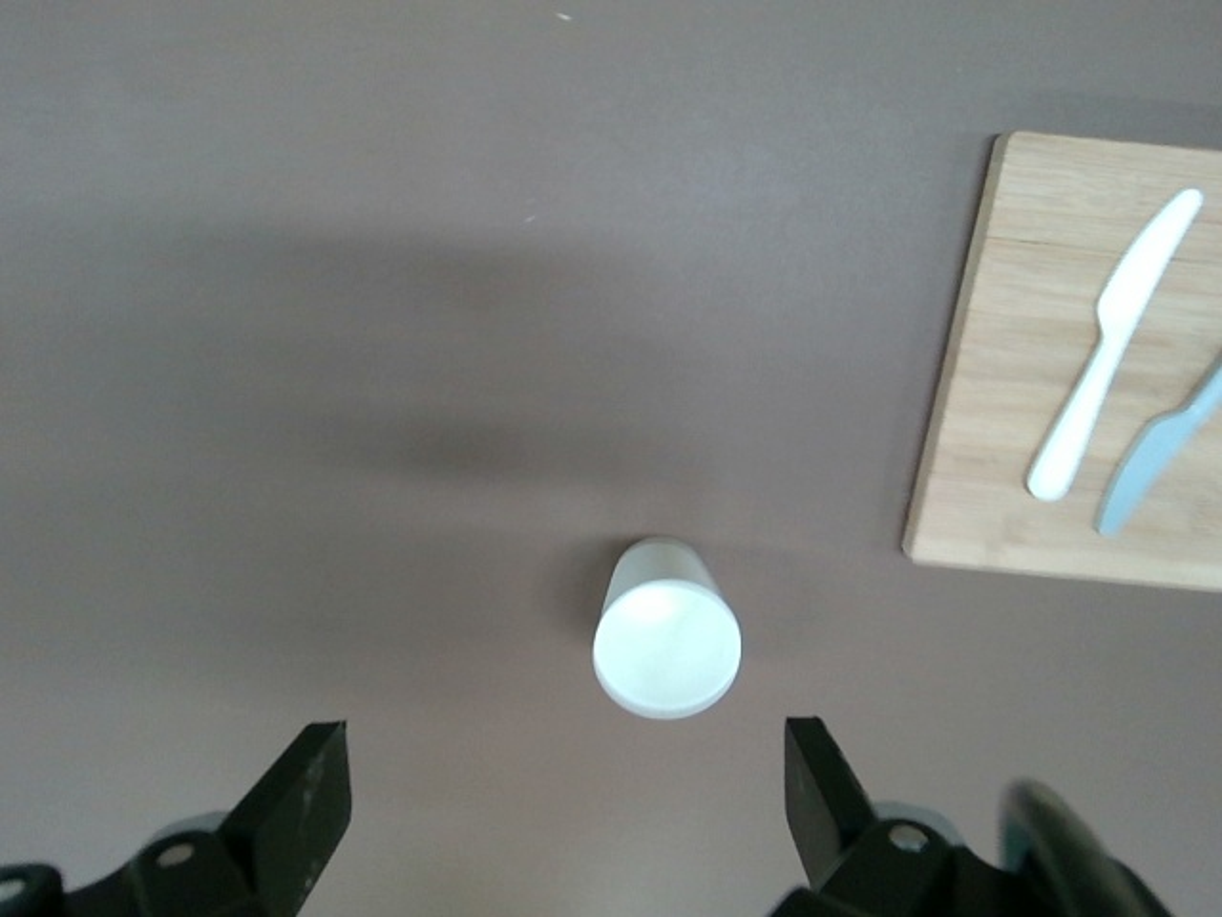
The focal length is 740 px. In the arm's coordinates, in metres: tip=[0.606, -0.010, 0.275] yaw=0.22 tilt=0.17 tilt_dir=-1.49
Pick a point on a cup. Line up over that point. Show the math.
Cup: at (669, 640)
Where the gripper would land: (602, 428)
Error right in the image ~ 0.035 m
Error up in the image ~ -0.090 m
Image right, in the arm's axes = (cos(yaw), sin(yaw)) = (cos(0.22), sin(0.22)) = (0.976, 0.218)
Image up, in the arm's axes = (-sin(yaw), cos(yaw)) = (-0.218, 0.976)
Move = error right * image right + error up * image up = 0.035 * (0.976, 0.218) + (-0.090) * (-0.218, 0.976) = (0.054, -0.080) m
New position = tip + move = (0.606, -0.010) + (0.054, -0.080) = (0.660, -0.090) m
Length of the move = sqrt(0.054**2 + (-0.080)**2) = 0.097 m
Lined up before moving (within 0.02 m)? 0.097 >= 0.02, so no
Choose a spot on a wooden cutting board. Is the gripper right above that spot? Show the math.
Wooden cutting board: at (1066, 201)
Where the gripper would land: (602, 428)
Error right in the image ~ 0.244 m
Error up in the image ~ 0.123 m
Image right, in the arm's axes = (cos(yaw), sin(yaw)) = (cos(0.22), sin(0.22)) = (0.976, 0.218)
Image up, in the arm's axes = (-sin(yaw), cos(yaw)) = (-0.218, 0.976)
Move = error right * image right + error up * image up = 0.244 * (0.976, 0.218) + 0.123 * (-0.218, 0.976) = (0.211, 0.173) m
New position = tip + move = (0.606, -0.010) + (0.211, 0.173) = (0.817, 0.163) m
Length of the move = sqrt(0.211**2 + 0.173**2) = 0.273 m
Lined up (within 0.02 m)? 0.273 >= 0.02, so no
